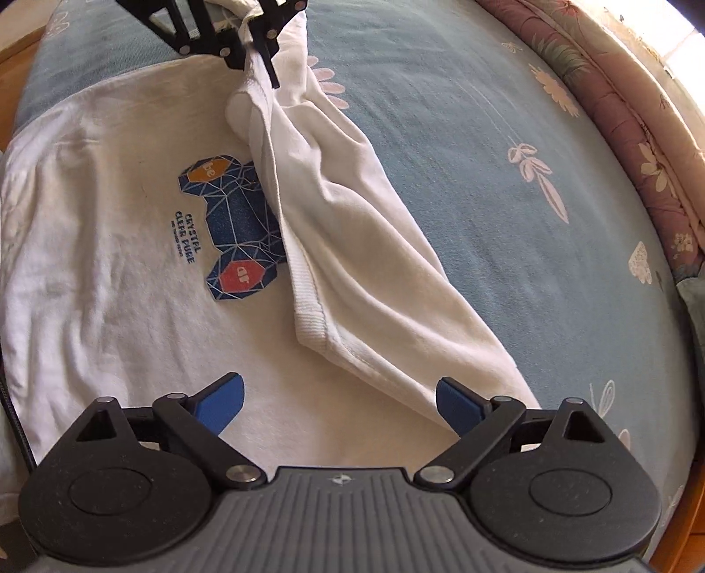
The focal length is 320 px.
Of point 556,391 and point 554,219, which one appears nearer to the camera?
point 556,391

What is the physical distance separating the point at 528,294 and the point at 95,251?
1.096 ft

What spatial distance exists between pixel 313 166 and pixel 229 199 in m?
0.06

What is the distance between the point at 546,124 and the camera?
38.8cm

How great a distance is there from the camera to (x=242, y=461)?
0.198ft

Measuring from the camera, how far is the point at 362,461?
0.591ft

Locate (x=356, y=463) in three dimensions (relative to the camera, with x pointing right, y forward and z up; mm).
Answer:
(9, 179, -96)

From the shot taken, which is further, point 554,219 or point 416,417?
point 554,219

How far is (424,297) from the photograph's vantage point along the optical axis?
199mm

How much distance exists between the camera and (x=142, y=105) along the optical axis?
203 millimetres

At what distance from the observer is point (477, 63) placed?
0.38 metres

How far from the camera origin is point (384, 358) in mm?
179

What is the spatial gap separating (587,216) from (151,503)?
0.49 m

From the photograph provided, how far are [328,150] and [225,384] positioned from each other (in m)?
0.17

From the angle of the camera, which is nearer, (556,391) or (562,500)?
(562,500)

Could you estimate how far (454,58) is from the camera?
0.36 meters

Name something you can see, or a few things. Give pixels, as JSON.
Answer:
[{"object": "pink flowered quilt", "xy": [617, 109]}]

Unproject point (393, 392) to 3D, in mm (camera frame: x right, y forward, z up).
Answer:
(28, 172, -49)
